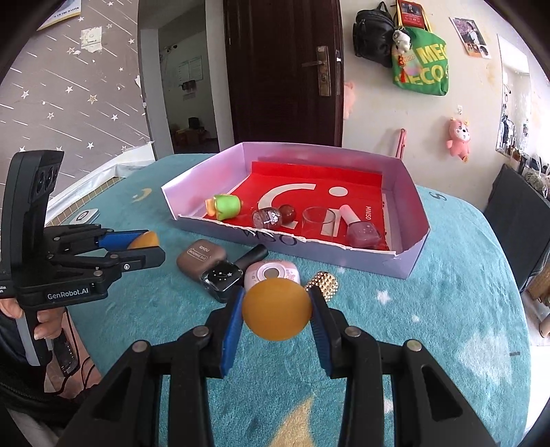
Question: Not the pixel distance, the real one: how far is the spot at pixel (237, 84) from the spot at pixel (125, 276) in inches? No need to be exact. Number only.
Answer: 53

Question: Estimate the distance from the camera to the spot at pixel (350, 96). Use inches. No need to be exact. Number only.
Answer: 37

Question: Estimate how far the spot at pixel (274, 129) lies from the spot at pixel (165, 306) in the physical scene. Use inches. No need to be exact. Number only.
Answer: 45

Question: Please tell me the depth of the spot at pixel (162, 123) as seen from the camera. Use inches. No need to be exact. Number only.
Answer: 73

Question: i need the depth for the spot at pixel (274, 129)
Use inches. No need to be exact. Number only.
Answer: 43

Question: Could you estimate how far the spot at pixel (253, 85) is from the camera in inches? No need to be exact. Number only.
Answer: 40

